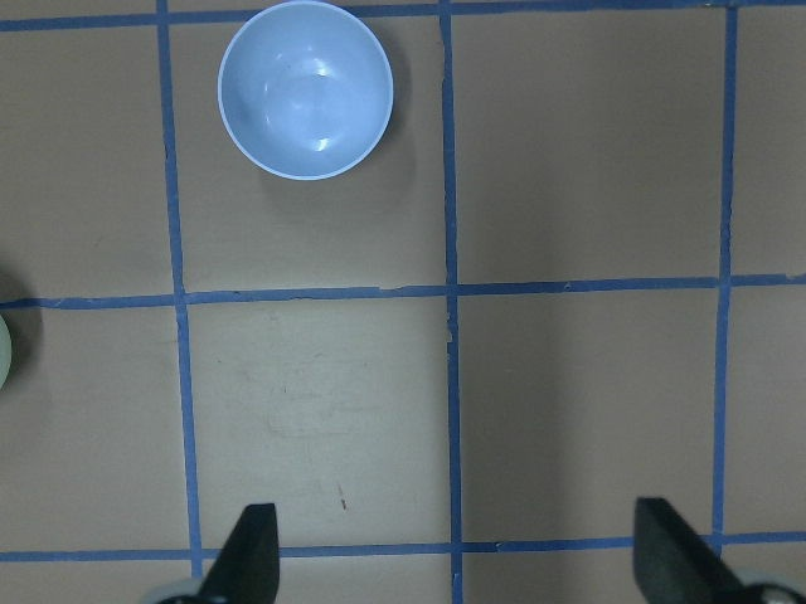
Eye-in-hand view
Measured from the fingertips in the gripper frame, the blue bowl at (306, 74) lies 9.9 centimetres left, 21.2 centimetres up and 35.8 centimetres forward.
